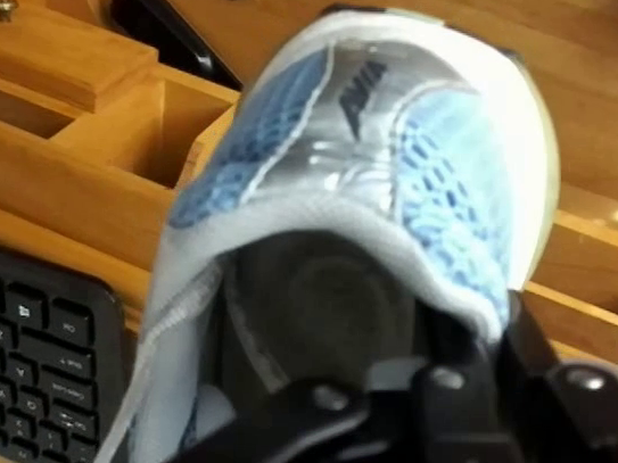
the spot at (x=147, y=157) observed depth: 636 mm.
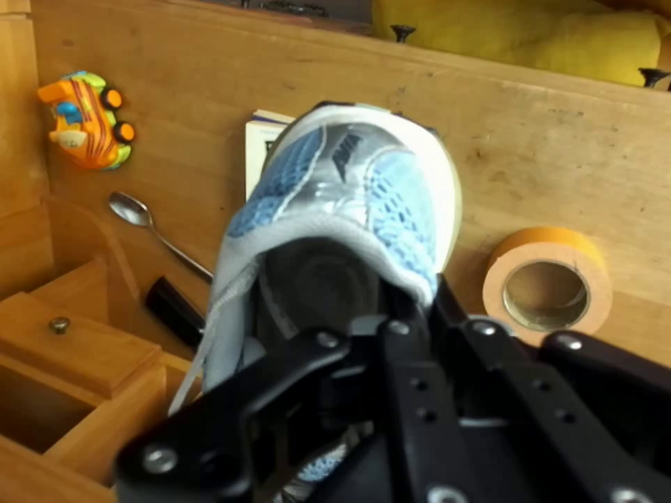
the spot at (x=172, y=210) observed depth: 690 mm.
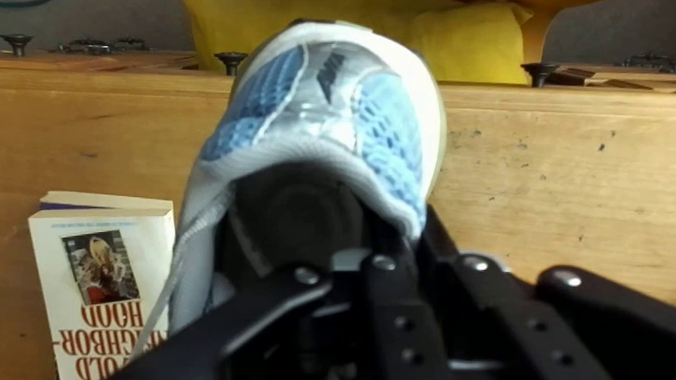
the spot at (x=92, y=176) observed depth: 428 mm.
